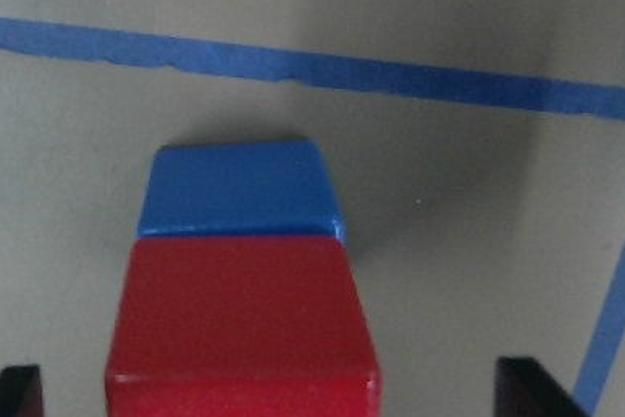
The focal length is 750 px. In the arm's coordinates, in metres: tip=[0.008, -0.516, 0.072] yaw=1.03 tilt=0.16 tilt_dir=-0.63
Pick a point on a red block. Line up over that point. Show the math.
Red block: pixel (243, 379)
Spot straight below the gripper: (263, 378)
Offset right in the image ≈ -0.005 m
Offset up in the image ≈ 0.016 m
Image right, in the arm's axes = (cos(yaw), sin(yaw)) = (cos(1.03), sin(1.03)) = (0.515, 0.857)
Image up, in the arm's axes = (-sin(yaw), cos(yaw)) = (-0.857, 0.515)
Move = offset right · image right + offset up · image up = -0.005 · (0.515, 0.857) + 0.016 · (-0.857, 0.515) = (-0.016, 0.004) m
New position = tip + move = (0.008, -0.516) + (-0.016, 0.004) = (-0.008, -0.512) m
Length of the move = √((-0.016)² + 0.004²) = 0.016 m
Lined up already (within 0.02 m)? 0.016 < 0.02, so yes
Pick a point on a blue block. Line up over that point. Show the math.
Blue block: pixel (246, 188)
Spot straight below the gripper: (263, 378)
Offset right in the image ≈ -0.002 m
Offset up in the image ≈ 0.026 m
Image right, in the arm's axes = (cos(yaw), sin(yaw)) = (cos(1.03), sin(1.03)) = (0.515, 0.857)
Image up, in the arm's axes = (-sin(yaw), cos(yaw)) = (-0.857, 0.515)
Move = offset right · image right + offset up · image up = -0.002 · (0.515, 0.857) + 0.026 · (-0.857, 0.515) = (-0.023, 0.012) m
New position = tip + move = (0.008, -0.516) + (-0.023, 0.012) = (-0.015, -0.504) m
Length of the move = √((-0.023)² + 0.012²) = 0.026 m
Lined up already (within 0.02 m)? 0.026 ≥ 0.02, so no
